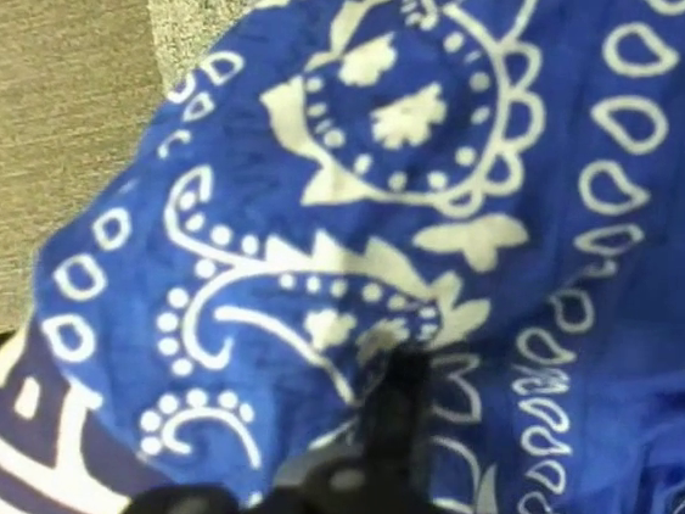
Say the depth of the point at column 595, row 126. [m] Approximately 0.119 metres.
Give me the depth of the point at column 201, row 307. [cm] Roughly 14.2 centimetres from the viewpoint.
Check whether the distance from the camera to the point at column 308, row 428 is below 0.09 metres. No.
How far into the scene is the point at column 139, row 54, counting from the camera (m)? 1.228 metres or so.
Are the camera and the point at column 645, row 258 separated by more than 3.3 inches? Yes.
